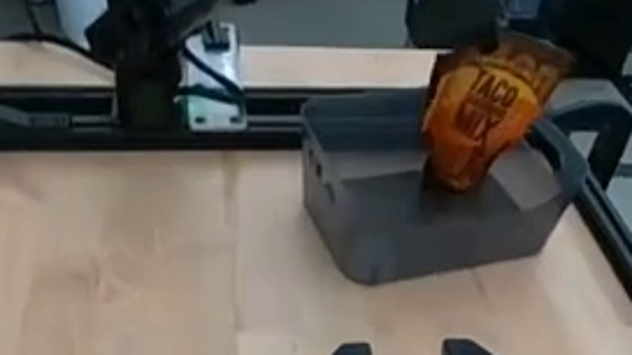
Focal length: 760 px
[request] If the left and right halves of the photo were swapped, would the orange packet seen at (486,117) end up in the right half?
[reply] no
[request] Counting pixel columns from the left edge, does the orange packet seen at (486,117) come after the middle column?
[reply] yes
